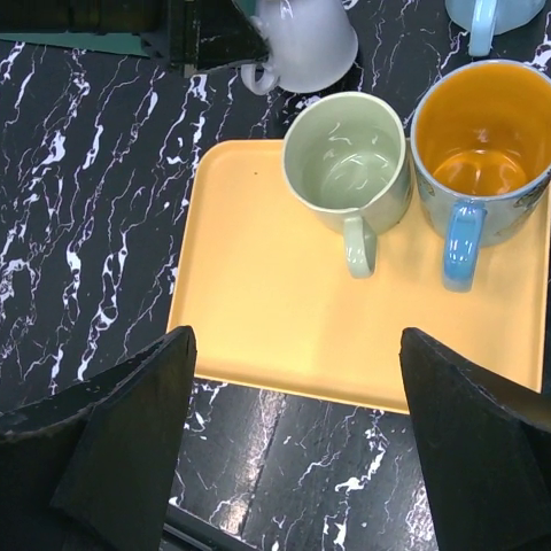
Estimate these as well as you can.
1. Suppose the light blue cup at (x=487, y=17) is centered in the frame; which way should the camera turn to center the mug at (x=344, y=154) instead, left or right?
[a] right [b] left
[b]
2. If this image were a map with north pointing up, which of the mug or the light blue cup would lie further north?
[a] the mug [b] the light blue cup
[b]
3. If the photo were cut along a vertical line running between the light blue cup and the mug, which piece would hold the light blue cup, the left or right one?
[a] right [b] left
[a]
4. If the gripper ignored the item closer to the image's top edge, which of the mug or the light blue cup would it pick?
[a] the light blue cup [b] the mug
[b]
